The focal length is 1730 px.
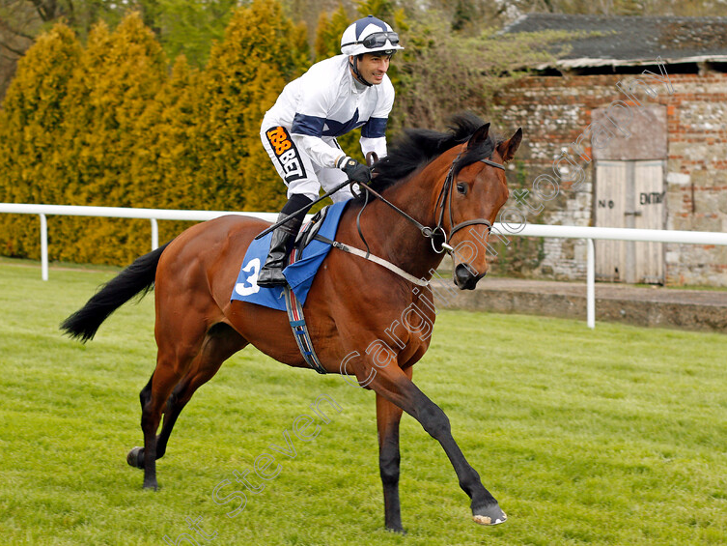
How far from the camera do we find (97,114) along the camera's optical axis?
81.7ft

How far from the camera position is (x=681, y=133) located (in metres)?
22.5

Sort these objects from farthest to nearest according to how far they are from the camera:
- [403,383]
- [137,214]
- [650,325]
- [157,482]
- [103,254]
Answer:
[103,254], [137,214], [650,325], [157,482], [403,383]

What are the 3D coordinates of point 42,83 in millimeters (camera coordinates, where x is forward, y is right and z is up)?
(25556, -4751, 2805)

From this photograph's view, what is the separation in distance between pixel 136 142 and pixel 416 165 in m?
17.6

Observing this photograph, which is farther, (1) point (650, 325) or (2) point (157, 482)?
(1) point (650, 325)

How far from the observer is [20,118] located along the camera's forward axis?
2612 cm

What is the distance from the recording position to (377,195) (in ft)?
23.1

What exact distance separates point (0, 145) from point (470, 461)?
62.3 ft

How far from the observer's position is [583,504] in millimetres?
7688

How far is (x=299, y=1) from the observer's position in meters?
37.6

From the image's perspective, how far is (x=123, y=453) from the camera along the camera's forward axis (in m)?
8.98

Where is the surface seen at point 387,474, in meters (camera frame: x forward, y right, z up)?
(6.97, 0.10, -0.81)

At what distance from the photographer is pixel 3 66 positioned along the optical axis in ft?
138

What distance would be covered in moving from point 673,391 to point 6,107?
669 inches

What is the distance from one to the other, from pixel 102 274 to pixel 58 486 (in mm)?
15043

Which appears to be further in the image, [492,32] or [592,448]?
[492,32]

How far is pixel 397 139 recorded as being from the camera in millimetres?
7231

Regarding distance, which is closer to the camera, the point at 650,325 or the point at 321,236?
the point at 321,236

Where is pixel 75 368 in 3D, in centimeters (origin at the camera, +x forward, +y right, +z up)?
(1254, -209, -70)

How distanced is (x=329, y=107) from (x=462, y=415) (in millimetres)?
3572

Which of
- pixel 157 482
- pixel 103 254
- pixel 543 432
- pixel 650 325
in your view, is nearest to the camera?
pixel 157 482

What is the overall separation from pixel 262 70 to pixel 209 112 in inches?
44.9
